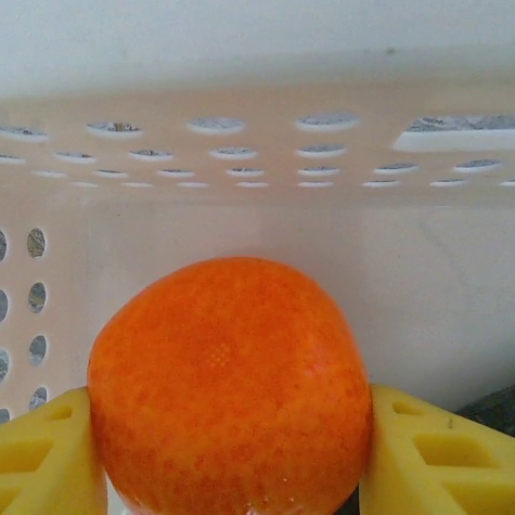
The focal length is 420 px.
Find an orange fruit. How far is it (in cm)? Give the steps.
Pixel: (230, 398)
Edge pixels: (88, 385), (368, 385)
Size in pixels = 368 - 88 = 280 px
Actual size ~ 5.5 cm
Depth = focal length * actual size / size in pixels = 420 * 5.5 / 280 = 8.2 cm
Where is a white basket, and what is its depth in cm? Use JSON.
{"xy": [442, 257], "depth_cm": 11.2}
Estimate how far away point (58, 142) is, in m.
0.068
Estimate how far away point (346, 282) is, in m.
0.117
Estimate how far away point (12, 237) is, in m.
0.100
